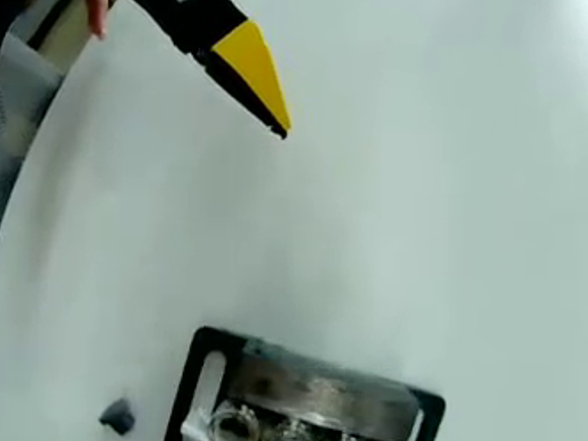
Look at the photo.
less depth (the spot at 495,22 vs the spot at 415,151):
The spot at 415,151.
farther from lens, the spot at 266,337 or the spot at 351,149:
The spot at 351,149.
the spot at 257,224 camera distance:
202 millimetres.
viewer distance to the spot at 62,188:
208 millimetres.
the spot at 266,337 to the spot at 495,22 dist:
305 millimetres.
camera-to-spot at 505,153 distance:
218 millimetres.
